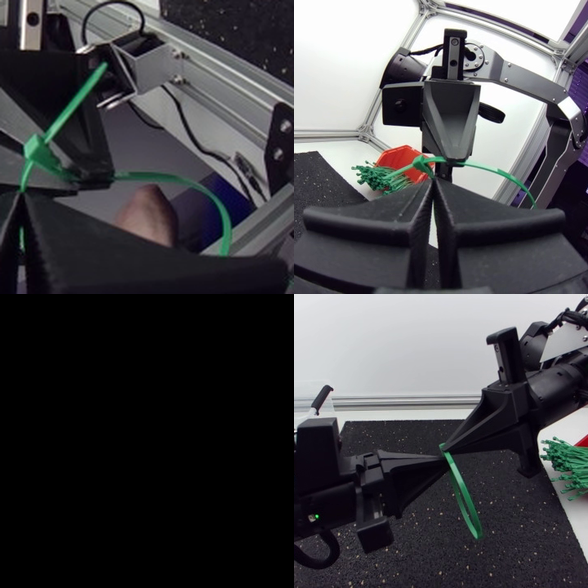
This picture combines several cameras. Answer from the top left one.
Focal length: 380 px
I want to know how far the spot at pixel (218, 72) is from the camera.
43.6 cm.
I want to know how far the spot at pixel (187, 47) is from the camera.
45.7 cm.
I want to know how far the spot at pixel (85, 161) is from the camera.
11.3 cm.
